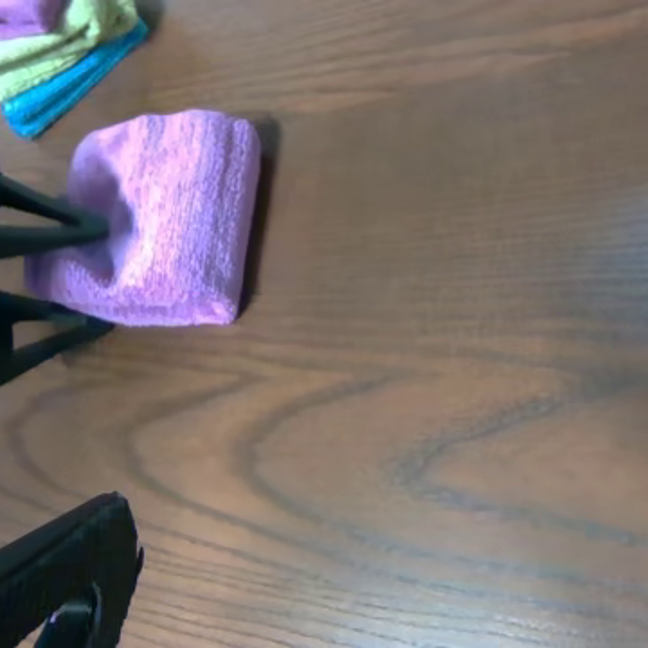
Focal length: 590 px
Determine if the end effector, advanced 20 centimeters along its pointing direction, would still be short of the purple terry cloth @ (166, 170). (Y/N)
Y
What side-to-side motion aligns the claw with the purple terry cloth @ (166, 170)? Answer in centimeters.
14.6 centimeters to the left
